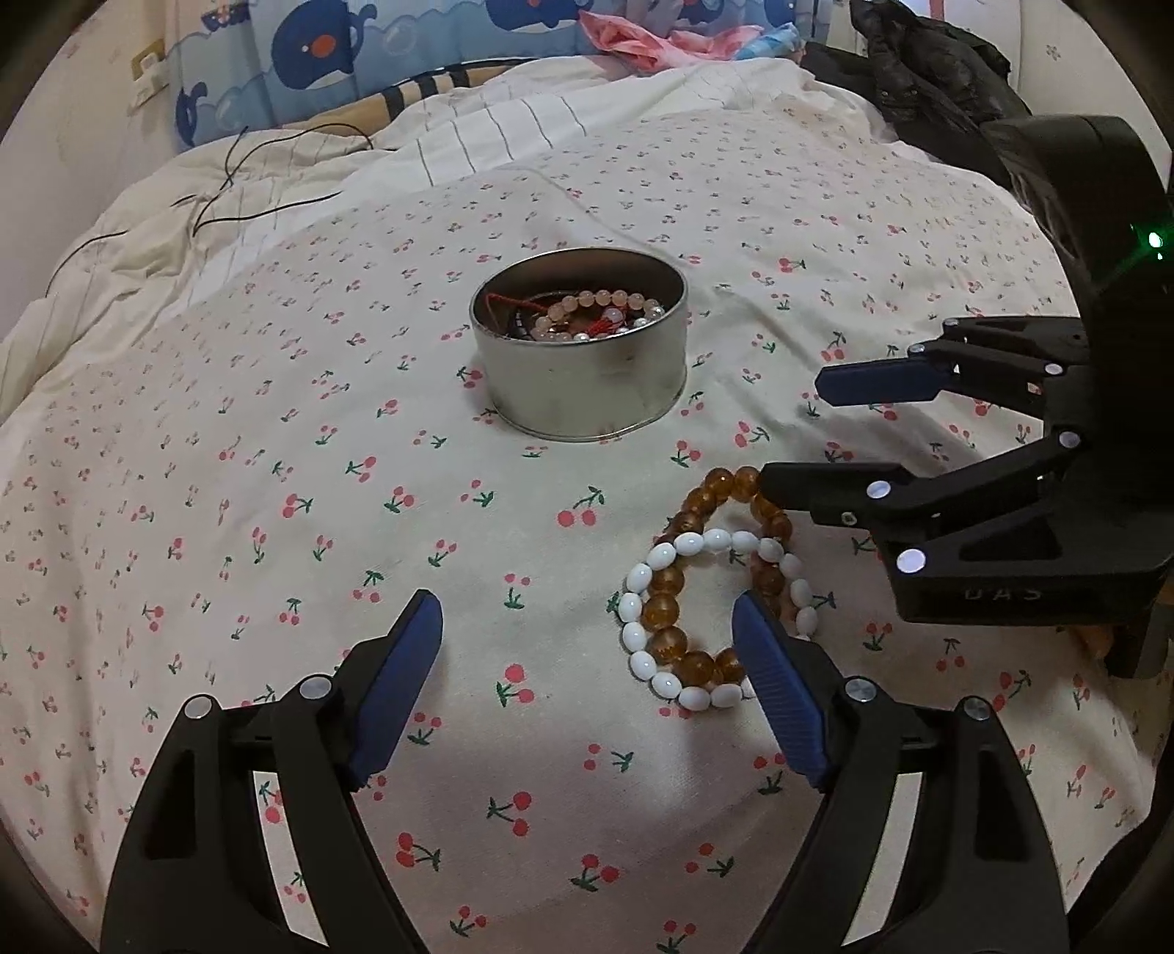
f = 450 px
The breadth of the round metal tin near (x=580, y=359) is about 9 centimetres.
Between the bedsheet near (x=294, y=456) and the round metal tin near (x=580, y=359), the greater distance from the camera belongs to the bedsheet.
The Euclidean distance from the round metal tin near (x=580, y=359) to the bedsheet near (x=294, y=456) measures 15 centimetres.
